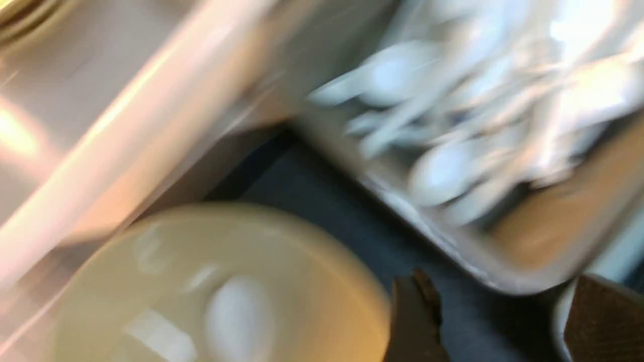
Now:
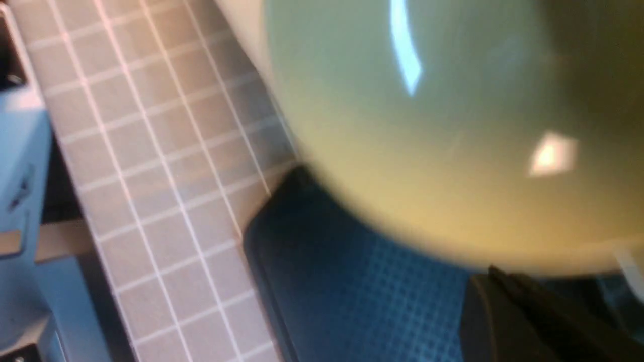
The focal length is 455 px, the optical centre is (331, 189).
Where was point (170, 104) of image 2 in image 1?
out of view
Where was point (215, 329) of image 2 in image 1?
out of view
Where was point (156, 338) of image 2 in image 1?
out of view
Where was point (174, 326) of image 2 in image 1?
out of view
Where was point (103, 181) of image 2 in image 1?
out of view
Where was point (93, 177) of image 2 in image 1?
out of view
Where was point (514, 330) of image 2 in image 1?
on the gripper
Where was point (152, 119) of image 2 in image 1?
out of view
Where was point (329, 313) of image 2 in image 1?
out of view
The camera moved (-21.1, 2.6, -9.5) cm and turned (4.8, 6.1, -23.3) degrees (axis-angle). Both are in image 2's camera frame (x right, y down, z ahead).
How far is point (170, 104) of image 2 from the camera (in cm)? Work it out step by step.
Same point in image 1: out of view, so can't triangulate
Estimated depth ≈ 43.8 cm
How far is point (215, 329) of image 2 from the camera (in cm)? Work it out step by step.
Same point in image 1: out of view, so can't triangulate
Estimated depth ≈ 41.2 cm
